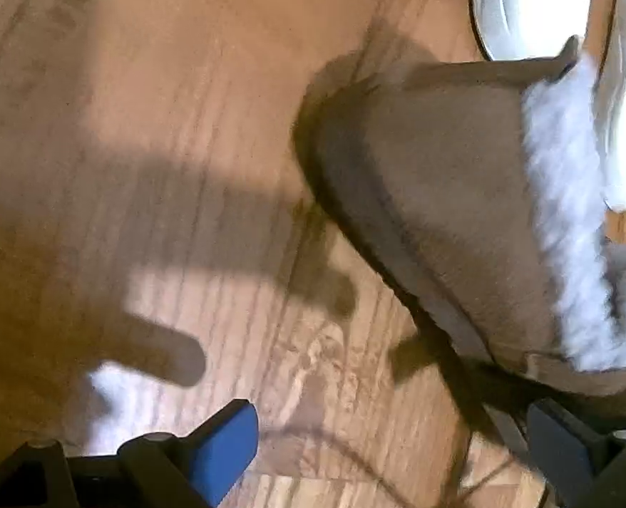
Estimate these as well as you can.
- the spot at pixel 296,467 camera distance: 21.0 cm
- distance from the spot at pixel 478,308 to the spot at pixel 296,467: 10.0 cm
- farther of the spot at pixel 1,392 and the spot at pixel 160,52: The spot at pixel 160,52
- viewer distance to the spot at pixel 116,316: 17.0 cm
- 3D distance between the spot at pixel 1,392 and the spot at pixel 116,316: 4.8 cm
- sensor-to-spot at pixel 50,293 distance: 15.7 cm
